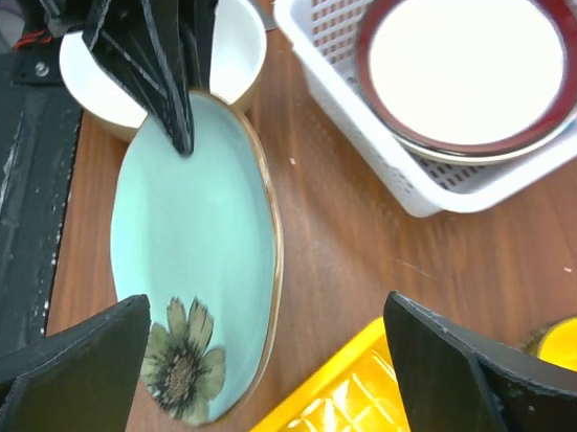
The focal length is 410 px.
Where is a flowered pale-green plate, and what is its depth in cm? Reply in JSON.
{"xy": [196, 229], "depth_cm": 25.6}
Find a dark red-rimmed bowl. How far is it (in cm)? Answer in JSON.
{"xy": [564, 109], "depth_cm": 34.5}
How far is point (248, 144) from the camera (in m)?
0.194
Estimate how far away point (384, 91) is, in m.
0.374
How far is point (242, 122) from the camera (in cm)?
19.6
